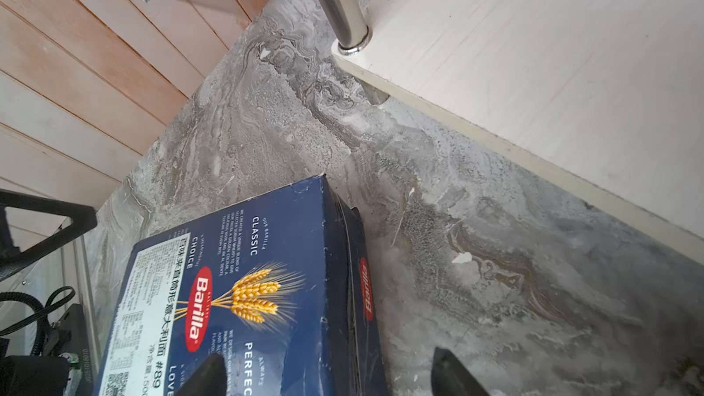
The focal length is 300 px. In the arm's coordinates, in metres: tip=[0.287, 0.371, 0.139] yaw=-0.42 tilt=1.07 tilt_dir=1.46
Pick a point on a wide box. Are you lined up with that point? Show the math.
Wide box: pixel (249, 285)
Spot straight below the gripper: (413, 373)
Error right in the image ≈ -0.081 m
Error up in the image ≈ 0.046 m
Image right, in the arm's axes = (cos(yaw), sin(yaw)) = (cos(-0.42), sin(-0.42)) = (0.913, -0.408)
Image up, in the arm's axes = (-sin(yaw), cos(yaw)) = (0.408, 0.913)
Move = error right · image right + error up · image up = -0.081 · (0.913, -0.408) + 0.046 · (0.408, 0.913) = (-0.055, 0.075) m
Target = tip + move = (0.287, 0.371) + (-0.055, 0.075) = (0.232, 0.446) m
Length of the move = √((-0.055)² + 0.075²) = 0.093 m
Lined up (within 0.02 m)? 0.093 ≥ 0.02, so no
